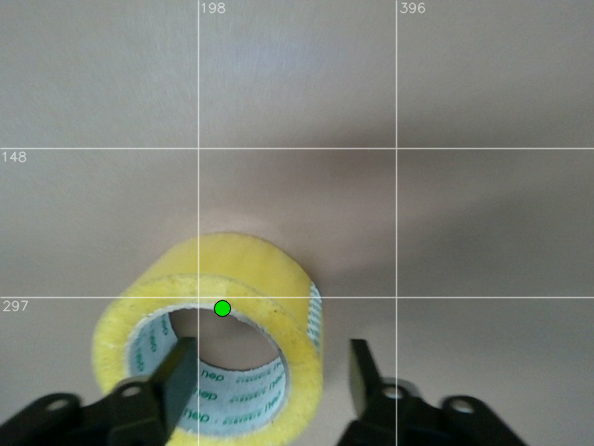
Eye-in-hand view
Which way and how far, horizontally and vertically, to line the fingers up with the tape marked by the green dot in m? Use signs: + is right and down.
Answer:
-0.021, -0.027
